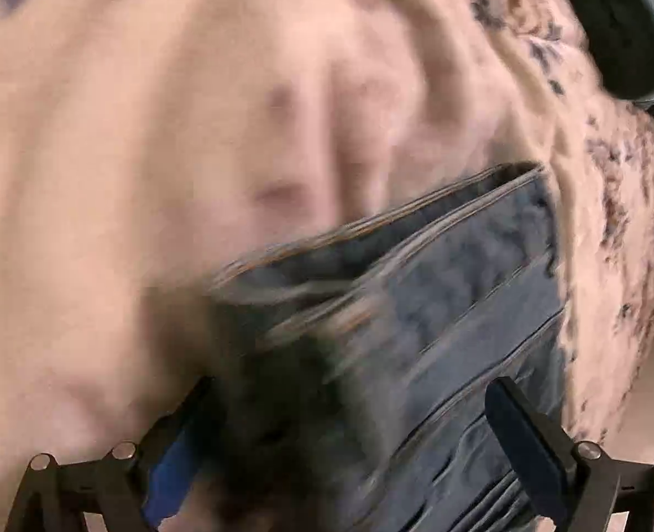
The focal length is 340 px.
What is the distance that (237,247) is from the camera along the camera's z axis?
0.10 meters

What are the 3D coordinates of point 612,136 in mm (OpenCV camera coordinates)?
(422, -204, 345)

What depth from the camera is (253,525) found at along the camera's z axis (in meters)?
0.11

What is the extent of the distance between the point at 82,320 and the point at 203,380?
43 mm

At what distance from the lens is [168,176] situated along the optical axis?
90mm

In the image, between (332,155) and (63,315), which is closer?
(63,315)

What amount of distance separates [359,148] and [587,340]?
36.5 cm

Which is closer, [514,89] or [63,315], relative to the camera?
[63,315]

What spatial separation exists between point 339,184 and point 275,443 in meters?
0.09

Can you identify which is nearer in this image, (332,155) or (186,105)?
(186,105)

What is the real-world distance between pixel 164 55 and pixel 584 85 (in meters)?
0.43

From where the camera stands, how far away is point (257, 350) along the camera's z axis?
87mm

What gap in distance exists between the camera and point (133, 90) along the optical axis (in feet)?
0.26

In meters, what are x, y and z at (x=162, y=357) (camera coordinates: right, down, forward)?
(-0.052, 0.028, 0.094)

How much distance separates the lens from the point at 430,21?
0.13 m

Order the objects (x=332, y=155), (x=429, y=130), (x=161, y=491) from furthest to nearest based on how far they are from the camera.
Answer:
(x=429, y=130)
(x=332, y=155)
(x=161, y=491)

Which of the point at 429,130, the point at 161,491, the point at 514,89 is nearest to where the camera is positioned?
the point at 161,491

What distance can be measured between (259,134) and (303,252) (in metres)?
0.04

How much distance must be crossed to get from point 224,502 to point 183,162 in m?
0.12

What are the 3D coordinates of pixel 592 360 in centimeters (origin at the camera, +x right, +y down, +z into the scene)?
(34.3, 12.0, 32.8)

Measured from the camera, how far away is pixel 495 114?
0.16 meters

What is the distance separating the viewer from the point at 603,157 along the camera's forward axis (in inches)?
12.15

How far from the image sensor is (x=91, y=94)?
0.233 feet
